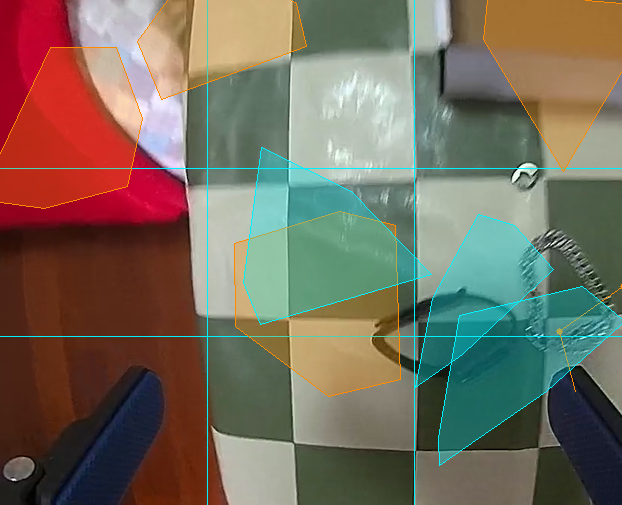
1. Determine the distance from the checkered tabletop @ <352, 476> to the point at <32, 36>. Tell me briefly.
Close to 38.6 centimetres.
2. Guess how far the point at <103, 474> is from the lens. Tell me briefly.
Roughly 8.4 centimetres.
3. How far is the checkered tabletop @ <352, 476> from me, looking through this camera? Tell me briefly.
Depth: 26.9 centimetres.
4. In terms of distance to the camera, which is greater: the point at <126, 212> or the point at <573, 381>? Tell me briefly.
Farther: the point at <126, 212>
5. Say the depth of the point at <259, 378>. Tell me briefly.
Maybe 28.4 centimetres.
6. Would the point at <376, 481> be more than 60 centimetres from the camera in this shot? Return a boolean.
false
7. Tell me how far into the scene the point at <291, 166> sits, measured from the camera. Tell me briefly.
27.8 centimetres from the camera.
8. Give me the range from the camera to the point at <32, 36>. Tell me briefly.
Looks like 28.1 centimetres.
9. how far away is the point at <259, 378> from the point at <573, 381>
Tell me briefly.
~21.4 centimetres
